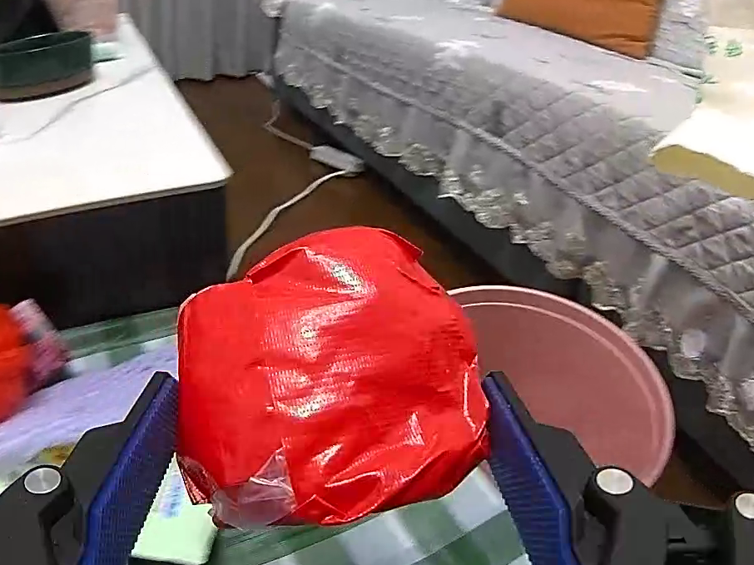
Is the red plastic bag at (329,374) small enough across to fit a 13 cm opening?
yes

